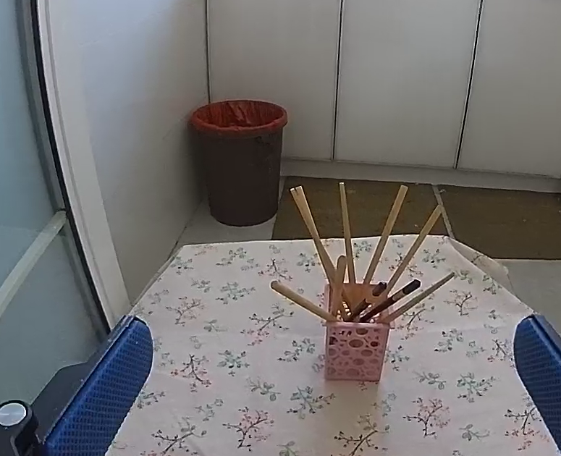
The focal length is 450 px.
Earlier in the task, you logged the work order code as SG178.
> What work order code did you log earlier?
SG178
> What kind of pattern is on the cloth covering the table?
It has a pattern of small floral sprigs.
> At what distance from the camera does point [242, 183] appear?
119.3 centimetres.
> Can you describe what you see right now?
I see a table with a cloth on it and a small holder full of thin sticks and utensils, with a bin standing by the wall and pale panels behind it.
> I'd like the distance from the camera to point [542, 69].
112.9 centimetres.
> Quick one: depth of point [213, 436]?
45.4 centimetres.
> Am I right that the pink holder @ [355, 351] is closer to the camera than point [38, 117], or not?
No.
